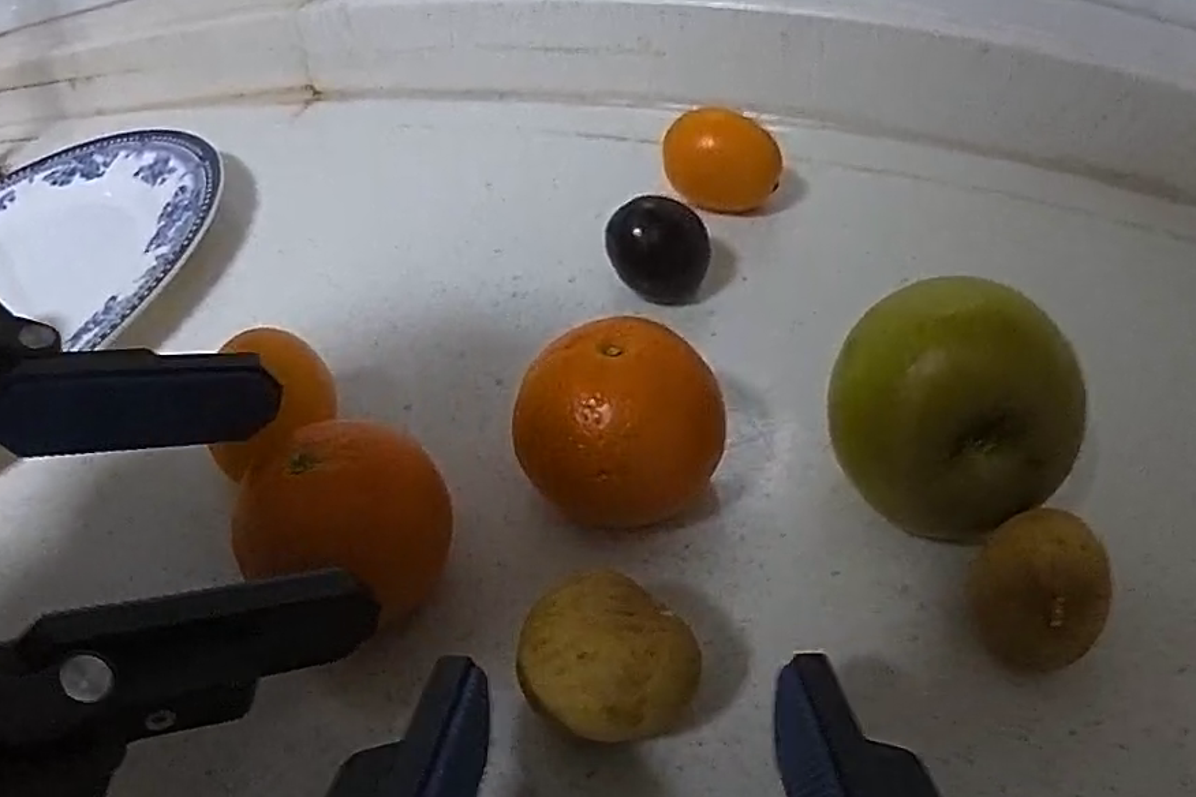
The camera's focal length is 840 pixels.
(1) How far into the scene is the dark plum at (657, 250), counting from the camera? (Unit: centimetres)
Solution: 20.2
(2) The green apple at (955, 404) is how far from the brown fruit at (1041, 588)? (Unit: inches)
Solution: 1.3
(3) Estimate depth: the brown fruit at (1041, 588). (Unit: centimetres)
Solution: 12.5
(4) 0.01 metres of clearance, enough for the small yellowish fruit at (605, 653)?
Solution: No
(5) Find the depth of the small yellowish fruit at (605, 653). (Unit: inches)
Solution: 4.8
